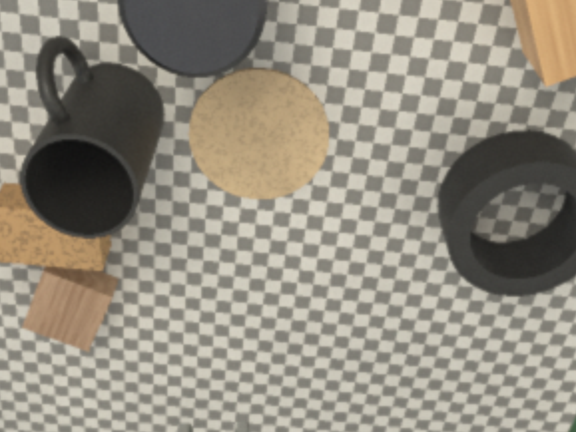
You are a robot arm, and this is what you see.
distance the coaster @ (260, 134) and the box @ (38, 239)
Options: 17.5cm | 10.0cm
Answer: 17.5cm
What's the camera's distance to the coaster @ (260, 134)?
Options: 54.3cm | 25.6cm
Answer: 54.3cm
Guess how far the box @ (38, 239) is from the lens.
Options: 55.3cm | 21.8cm | 34.7cm | 13.7cm
Answer: 55.3cm
What is the Euclidean distance between the spot at (523, 269) and the mug @ (84, 170)?
Options: 31.4cm | 15.2cm
Answer: 31.4cm
Let me know the depth of the mug @ (84, 170).
Options: 105.9cm | 25.8cm | 214.6cm | 52.2cm
Answer: 52.2cm
Need depth of the spot at (523, 269) from the camera.
Options: 100.0cm | 55.9cm
Answer: 55.9cm
Give the depth of the spot at (341, 233) relative to the camera.
Options: 37.8cm | 24.3cm | 58.9cm | 91.8cm
Answer: 58.9cm
distance from the spot at (333, 66) to the spot at (489, 255)?
Options: 27.1cm | 7.8cm | 17.9cm | 11.8cm
Answer: 17.9cm
